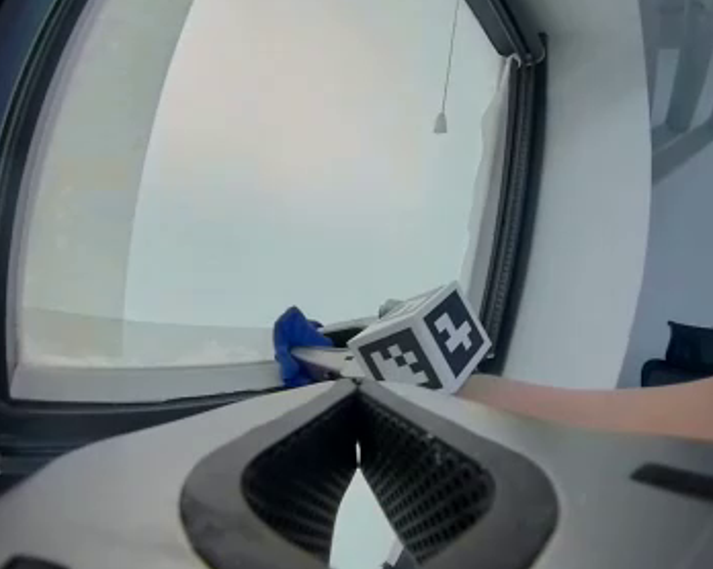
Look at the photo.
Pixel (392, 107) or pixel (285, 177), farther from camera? pixel (392, 107)
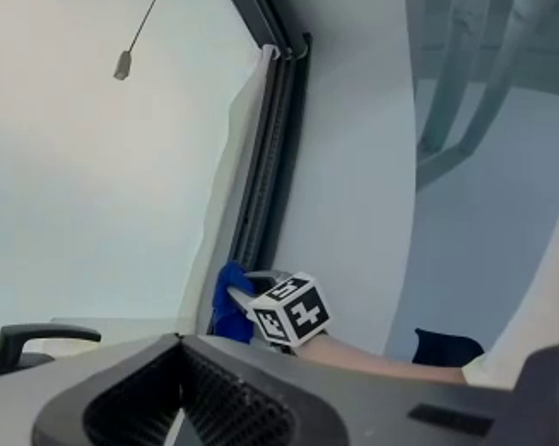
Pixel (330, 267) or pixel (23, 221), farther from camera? pixel (330, 267)
